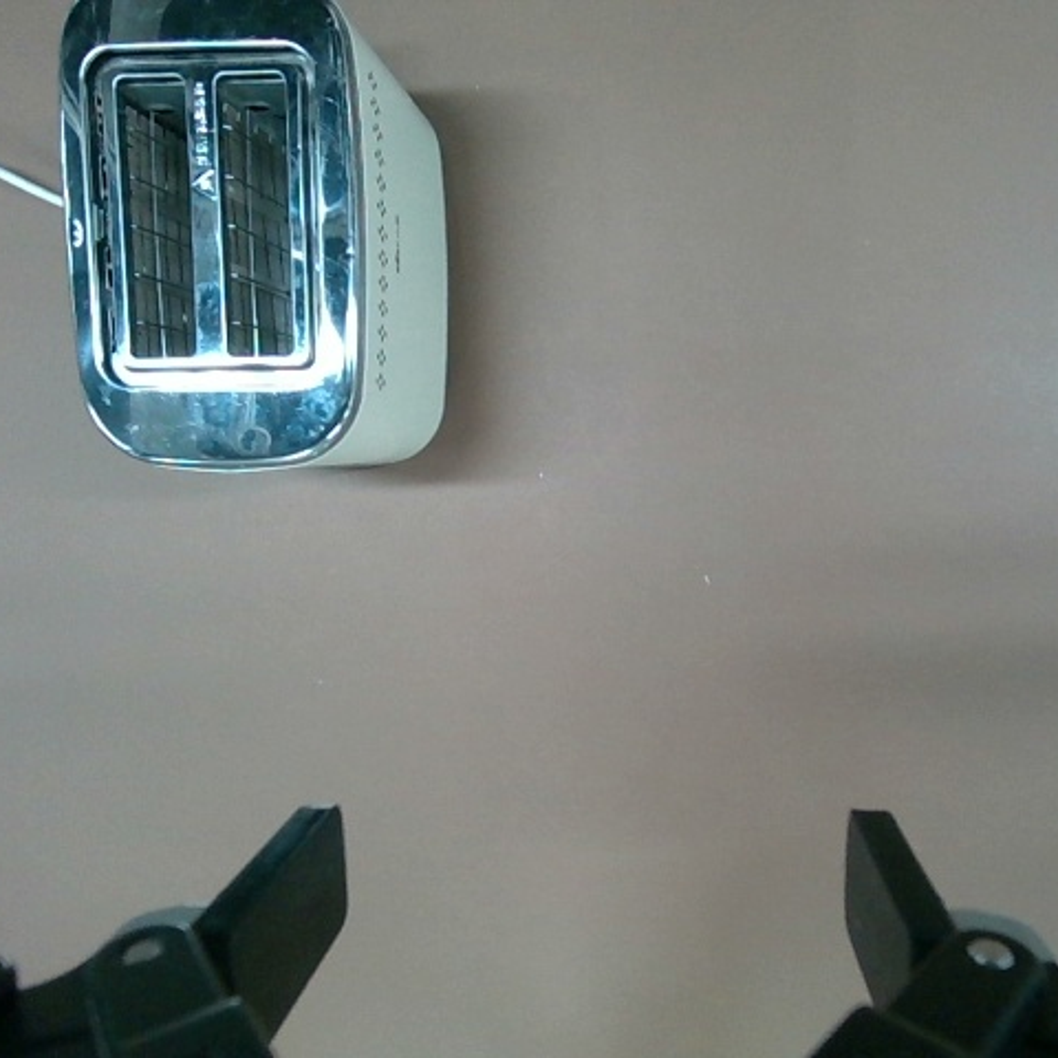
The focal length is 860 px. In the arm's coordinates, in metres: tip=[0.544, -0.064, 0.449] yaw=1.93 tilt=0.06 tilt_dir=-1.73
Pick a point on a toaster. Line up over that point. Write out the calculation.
Toaster: pixel (256, 197)
Going straight down, the gripper lands at: (669, 589)
Offset right in the picture ≈ -0.212 m
Offset up in the picture ≈ 0.232 m
Picture right, in the arm's axes = (cos(yaw), sin(yaw)) = (cos(1.93), sin(1.93)) = (-0.352, 0.936)
Picture up, in the arm's axes = (-sin(yaw), cos(yaw)) = (-0.936, -0.352)
Move = offset right × picture right + offset up × picture up = -0.212 × (-0.352, 0.936) + 0.232 × (-0.936, -0.352) = (-0.143, -0.280) m
Goal = tip + move = (0.544, -0.064) + (-0.143, -0.280) = (0.401, -0.344) m
Distance to move = √((-0.143)² + (-0.280)²) = 0.314 m
Already lined up (within 0.02 m)? 0.314 ≥ 0.02, so no
